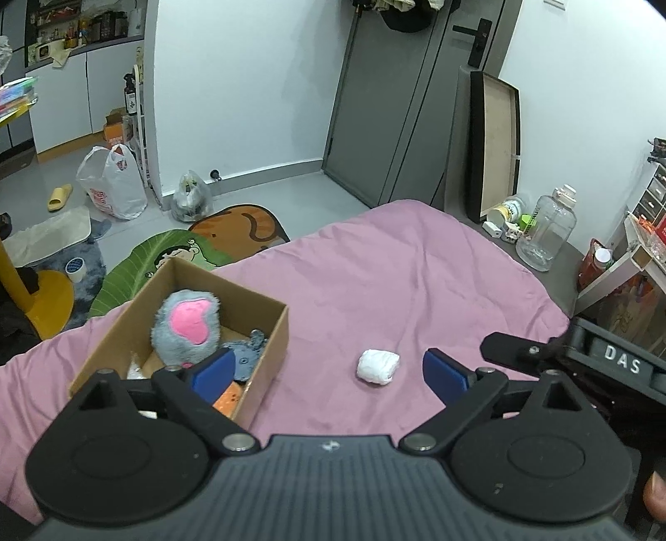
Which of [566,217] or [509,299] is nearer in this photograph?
[509,299]

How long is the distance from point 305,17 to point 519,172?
1.068 metres

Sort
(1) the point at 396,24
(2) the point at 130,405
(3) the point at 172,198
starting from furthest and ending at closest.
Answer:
(3) the point at 172,198
(1) the point at 396,24
(2) the point at 130,405

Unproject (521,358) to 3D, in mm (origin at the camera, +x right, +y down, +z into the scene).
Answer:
(97, 41, 131)

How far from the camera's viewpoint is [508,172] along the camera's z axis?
842mm

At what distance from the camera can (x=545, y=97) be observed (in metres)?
0.698

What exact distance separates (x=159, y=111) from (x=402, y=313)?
1.131 metres

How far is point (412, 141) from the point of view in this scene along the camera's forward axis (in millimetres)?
1196

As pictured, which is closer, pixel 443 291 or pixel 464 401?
pixel 464 401

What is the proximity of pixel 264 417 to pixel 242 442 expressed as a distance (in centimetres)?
28.1

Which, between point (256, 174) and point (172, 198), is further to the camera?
point (256, 174)

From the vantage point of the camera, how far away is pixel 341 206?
1.492 metres

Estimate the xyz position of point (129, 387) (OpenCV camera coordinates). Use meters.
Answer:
(-0.062, 0.034, 0.077)

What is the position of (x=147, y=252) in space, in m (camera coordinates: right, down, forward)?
(-0.690, -0.092, 1.028)

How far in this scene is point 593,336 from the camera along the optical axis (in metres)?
0.093

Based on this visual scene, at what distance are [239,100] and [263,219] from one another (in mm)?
537

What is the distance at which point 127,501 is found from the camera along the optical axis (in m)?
0.035

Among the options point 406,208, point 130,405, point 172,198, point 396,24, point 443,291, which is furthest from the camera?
point 172,198

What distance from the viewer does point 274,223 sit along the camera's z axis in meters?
1.289

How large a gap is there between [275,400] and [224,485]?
0.301 meters

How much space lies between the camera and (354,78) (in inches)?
50.35

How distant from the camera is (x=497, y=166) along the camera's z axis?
0.768 m

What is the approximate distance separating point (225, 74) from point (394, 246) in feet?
3.354
